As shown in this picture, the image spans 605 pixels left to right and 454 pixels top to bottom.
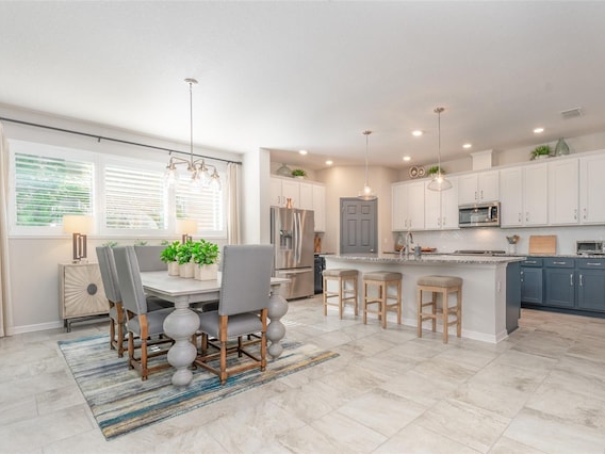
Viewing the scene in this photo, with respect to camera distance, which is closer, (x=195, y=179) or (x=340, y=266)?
(x=195, y=179)

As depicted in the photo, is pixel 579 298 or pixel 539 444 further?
pixel 579 298

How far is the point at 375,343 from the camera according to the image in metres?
3.71

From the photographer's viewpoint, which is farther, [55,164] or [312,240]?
[312,240]

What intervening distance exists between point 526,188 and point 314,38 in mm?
4730

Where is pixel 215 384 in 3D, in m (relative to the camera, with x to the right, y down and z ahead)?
(-0.67, 1.21, 2.69)

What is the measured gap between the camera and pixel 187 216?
5.80 metres

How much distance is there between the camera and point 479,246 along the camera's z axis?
6514 mm

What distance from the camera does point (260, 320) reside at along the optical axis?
298cm

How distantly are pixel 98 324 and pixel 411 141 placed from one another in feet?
17.4

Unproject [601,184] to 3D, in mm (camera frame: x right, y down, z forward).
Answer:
(4276, -601, 4981)

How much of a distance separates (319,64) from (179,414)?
2.97 m

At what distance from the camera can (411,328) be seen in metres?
4.32

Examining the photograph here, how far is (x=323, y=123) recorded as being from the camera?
4.79 meters

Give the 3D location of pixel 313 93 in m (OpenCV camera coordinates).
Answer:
(0.12, -1.44, 3.78)

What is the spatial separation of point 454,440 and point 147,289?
8.00ft

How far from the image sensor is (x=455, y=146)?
6.02 metres

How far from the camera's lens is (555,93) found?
377 centimetres

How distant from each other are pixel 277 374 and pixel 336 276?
2.21 meters

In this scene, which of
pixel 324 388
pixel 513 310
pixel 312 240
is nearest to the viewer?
pixel 324 388

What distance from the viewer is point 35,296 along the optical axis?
14.3 ft

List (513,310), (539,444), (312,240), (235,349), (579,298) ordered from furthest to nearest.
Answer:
(312,240)
(579,298)
(513,310)
(235,349)
(539,444)

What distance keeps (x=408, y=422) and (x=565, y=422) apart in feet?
3.14
